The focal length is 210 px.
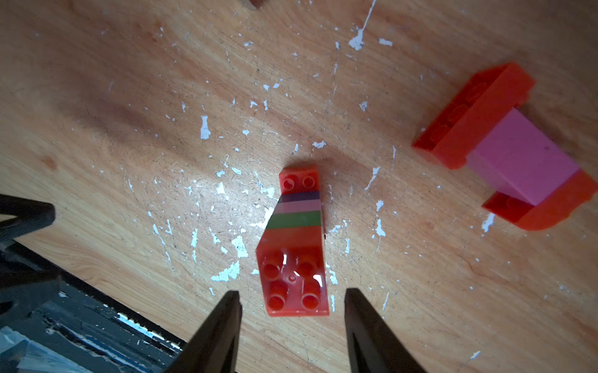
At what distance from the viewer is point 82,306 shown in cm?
26.3

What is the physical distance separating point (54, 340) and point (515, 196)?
0.534 metres

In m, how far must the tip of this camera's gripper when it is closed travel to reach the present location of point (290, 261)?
0.018

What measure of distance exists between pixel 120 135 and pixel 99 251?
0.434 ft

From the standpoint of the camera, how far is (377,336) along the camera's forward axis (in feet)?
0.221

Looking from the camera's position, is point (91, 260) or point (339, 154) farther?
point (91, 260)

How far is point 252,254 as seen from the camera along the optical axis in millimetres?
212

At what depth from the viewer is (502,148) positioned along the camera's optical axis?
135 millimetres

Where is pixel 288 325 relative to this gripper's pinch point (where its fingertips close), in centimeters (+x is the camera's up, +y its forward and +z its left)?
(-9.5, 13.3, 0.6)

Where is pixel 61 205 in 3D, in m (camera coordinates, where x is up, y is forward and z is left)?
(-0.024, 0.227, 0.251)

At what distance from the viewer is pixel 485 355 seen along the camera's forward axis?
0.682 ft

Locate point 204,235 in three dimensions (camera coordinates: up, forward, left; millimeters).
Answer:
(-51, 214, 90)

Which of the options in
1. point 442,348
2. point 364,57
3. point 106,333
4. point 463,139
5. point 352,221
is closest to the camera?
point 463,139

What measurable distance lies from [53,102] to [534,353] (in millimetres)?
513

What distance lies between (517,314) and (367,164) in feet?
0.635

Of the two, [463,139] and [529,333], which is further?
[529,333]

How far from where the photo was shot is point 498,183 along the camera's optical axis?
15.3cm

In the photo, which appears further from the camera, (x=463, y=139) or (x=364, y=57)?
(x=364, y=57)

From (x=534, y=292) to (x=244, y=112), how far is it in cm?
29.7

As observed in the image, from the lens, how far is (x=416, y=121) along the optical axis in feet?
0.545

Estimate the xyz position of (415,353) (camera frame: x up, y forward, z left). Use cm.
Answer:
(-16.7, 21.7, -12.8)

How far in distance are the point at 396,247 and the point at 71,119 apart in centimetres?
32.9

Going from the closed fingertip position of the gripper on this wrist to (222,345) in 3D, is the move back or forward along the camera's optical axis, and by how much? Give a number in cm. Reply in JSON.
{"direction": "back", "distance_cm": 1.7}

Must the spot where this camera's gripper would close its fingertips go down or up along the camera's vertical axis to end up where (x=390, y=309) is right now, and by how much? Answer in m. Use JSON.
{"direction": "down", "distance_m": 0.067}

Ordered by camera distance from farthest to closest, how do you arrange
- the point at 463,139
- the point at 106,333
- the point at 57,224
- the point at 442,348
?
the point at 106,333, the point at 57,224, the point at 442,348, the point at 463,139

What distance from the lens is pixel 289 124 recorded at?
178 mm

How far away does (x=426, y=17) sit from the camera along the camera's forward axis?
0.150 meters
